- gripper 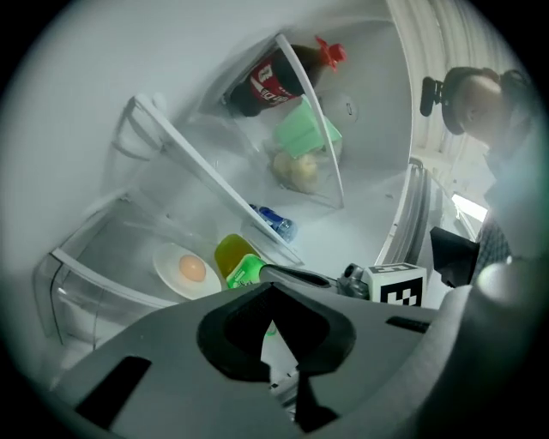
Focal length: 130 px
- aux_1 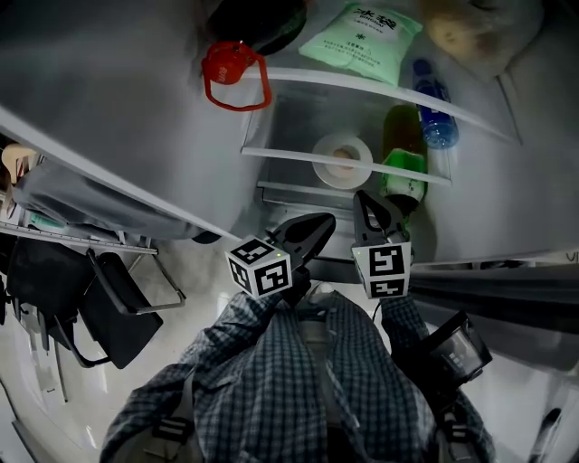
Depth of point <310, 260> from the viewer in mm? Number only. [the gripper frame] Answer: 329
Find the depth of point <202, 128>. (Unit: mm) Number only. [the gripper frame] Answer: 288
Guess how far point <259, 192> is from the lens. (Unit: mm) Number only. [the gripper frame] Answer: 489
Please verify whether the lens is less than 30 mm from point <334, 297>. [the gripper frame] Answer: no
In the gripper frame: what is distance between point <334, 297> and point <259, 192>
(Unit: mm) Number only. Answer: 457
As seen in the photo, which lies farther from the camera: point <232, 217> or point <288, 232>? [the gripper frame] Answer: point <232, 217>
